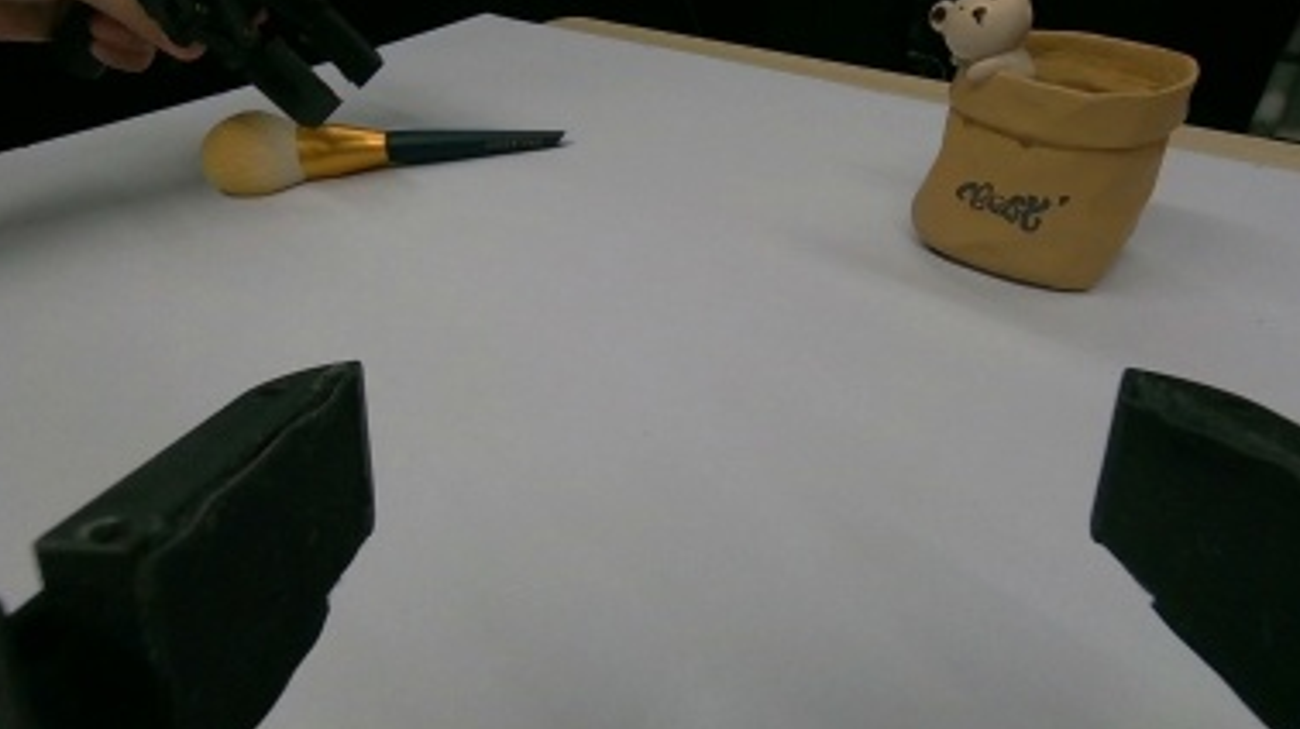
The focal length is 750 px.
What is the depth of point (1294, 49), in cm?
126.4
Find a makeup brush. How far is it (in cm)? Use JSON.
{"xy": [263, 153], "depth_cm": 39.0}
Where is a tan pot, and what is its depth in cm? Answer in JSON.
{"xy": [1033, 194], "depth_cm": 26.5}
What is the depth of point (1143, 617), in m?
0.174
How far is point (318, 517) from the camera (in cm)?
7.7
